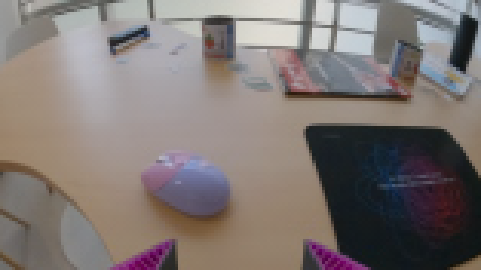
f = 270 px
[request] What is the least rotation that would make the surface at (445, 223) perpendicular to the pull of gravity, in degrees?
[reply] ~1°
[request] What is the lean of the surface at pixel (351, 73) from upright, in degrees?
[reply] ~90°
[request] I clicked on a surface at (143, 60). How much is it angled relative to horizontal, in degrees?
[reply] ~0°
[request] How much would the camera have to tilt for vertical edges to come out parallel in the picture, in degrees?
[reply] ~39°
